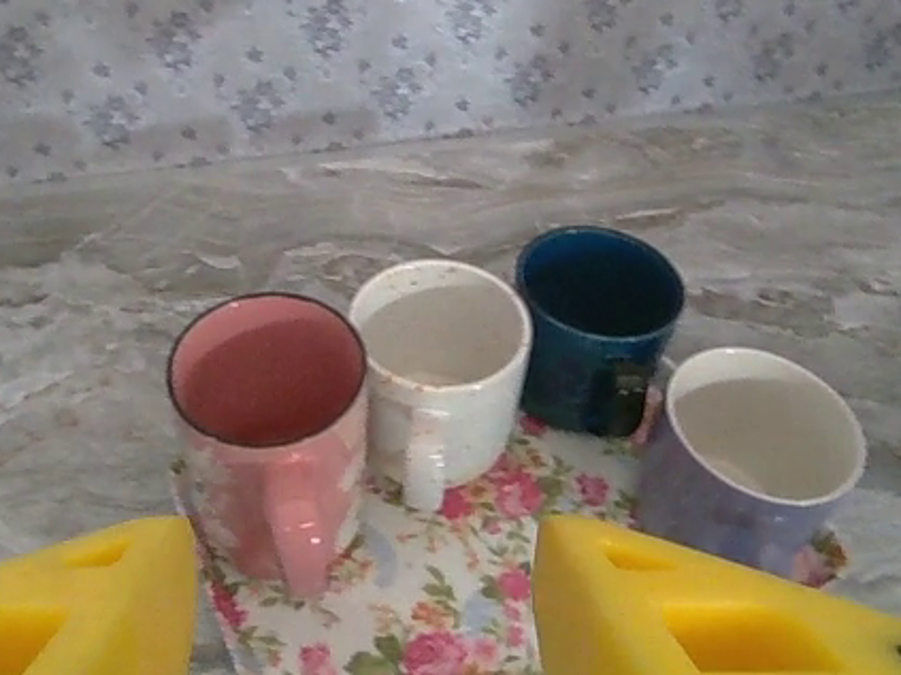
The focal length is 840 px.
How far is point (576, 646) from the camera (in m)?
0.077
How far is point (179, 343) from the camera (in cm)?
36.8
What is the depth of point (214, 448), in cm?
33.4
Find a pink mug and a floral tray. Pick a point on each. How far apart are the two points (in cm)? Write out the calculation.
Pink mug: pixel (269, 365), depth ≈ 40.1 cm
Floral tray: pixel (412, 661), depth ≈ 38.0 cm
Difference in the image plane ≈ 14.9 cm
Depth difference = 40.1 − 38.0 = 2.1 cm
Distance = √(difference in the image plane² + depth difference²) = √(14.9² + 2.1²) = 15.0 cm
